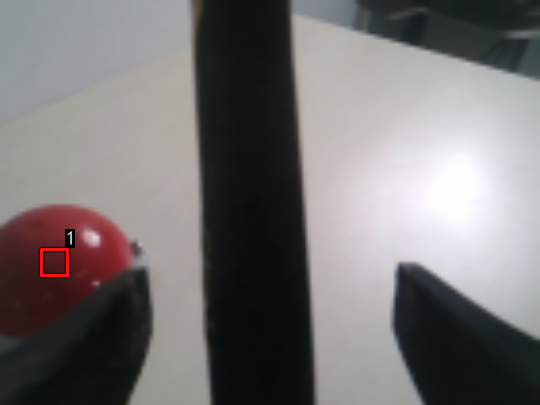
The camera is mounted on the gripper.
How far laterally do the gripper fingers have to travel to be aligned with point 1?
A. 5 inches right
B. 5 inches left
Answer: B
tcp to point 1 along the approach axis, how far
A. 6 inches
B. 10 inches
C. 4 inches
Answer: C
